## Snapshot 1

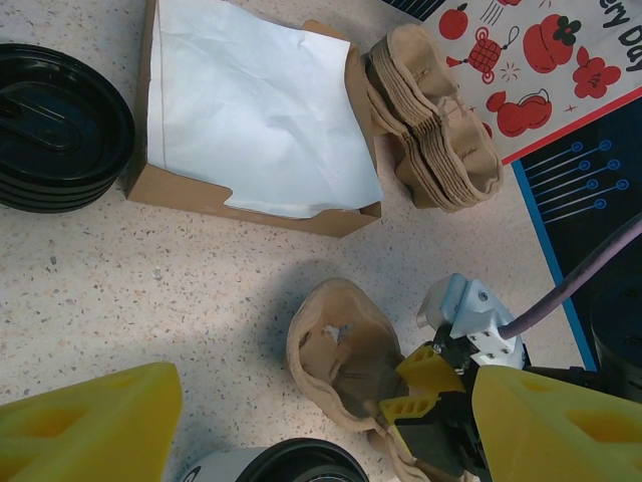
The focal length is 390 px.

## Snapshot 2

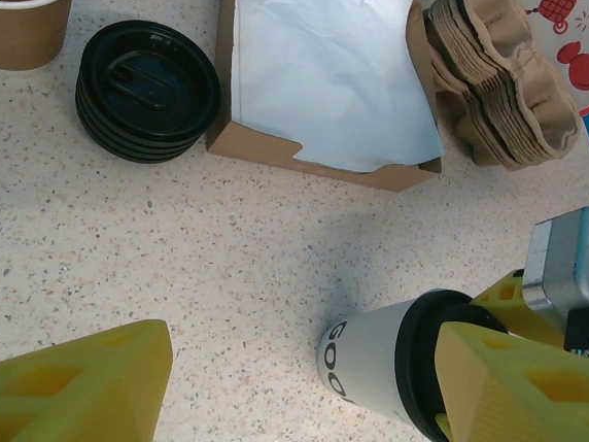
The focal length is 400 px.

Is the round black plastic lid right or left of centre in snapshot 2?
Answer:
left
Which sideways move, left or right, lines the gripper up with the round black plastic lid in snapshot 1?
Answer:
left
